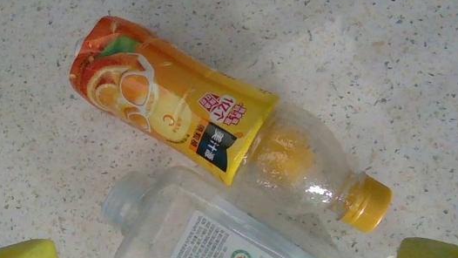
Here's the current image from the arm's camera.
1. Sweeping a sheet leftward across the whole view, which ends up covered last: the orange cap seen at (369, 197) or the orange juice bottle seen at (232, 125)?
the orange juice bottle
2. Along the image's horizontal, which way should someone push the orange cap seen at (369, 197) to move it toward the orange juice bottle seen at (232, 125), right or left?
left
